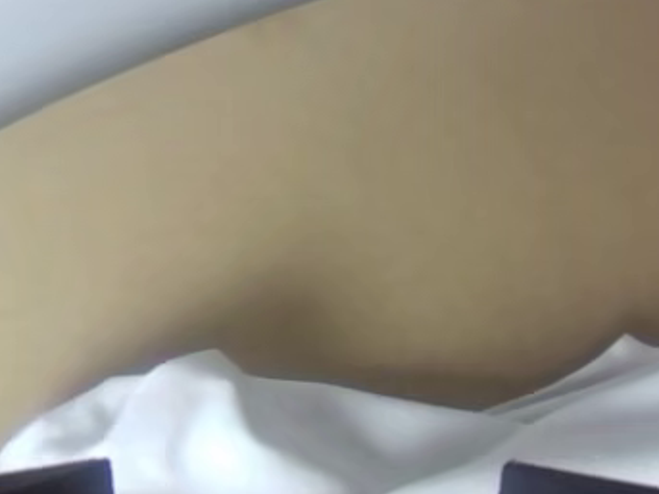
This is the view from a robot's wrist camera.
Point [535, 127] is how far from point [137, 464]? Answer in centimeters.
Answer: 31.3
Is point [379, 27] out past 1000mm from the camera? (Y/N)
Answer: N
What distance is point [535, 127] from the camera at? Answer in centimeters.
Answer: 41.3
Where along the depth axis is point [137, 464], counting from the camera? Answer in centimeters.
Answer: 25.9
